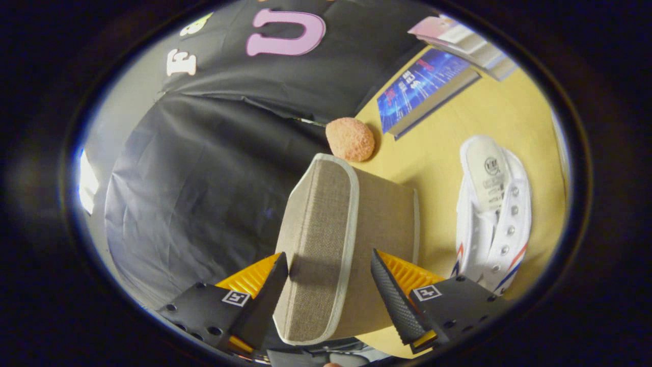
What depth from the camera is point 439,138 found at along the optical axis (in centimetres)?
19.9

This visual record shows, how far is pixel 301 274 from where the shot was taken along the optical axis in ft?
0.387

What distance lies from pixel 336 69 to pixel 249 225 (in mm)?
839

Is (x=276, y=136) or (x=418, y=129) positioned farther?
(x=276, y=136)

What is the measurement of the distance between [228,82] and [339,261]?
952 millimetres

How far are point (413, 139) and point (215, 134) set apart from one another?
84.7cm

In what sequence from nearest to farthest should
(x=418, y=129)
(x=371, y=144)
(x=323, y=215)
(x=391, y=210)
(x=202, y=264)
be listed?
(x=323, y=215) < (x=391, y=210) < (x=418, y=129) < (x=371, y=144) < (x=202, y=264)

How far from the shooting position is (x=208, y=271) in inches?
20.44

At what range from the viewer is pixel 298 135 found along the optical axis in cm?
78.3

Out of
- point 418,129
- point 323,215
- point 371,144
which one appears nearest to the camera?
point 323,215

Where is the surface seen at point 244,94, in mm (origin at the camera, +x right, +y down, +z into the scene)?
(-436, -561, 632)

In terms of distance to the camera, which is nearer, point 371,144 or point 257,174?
point 371,144

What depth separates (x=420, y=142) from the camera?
0.240 m

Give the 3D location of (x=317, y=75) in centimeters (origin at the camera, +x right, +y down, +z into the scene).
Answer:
(-5.1, -54.5, 53.7)

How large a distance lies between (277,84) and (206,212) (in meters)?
0.733

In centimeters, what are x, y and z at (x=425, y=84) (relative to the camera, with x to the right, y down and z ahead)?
(16.6, -21.0, 19.8)

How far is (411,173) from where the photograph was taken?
253 millimetres

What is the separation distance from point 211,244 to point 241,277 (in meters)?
0.703

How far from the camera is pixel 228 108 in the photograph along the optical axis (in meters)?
0.660

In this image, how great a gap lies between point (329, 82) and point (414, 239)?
2.342 feet

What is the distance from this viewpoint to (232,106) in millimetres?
666

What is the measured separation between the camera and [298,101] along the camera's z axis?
686 millimetres

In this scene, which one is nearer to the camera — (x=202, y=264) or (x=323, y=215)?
(x=323, y=215)
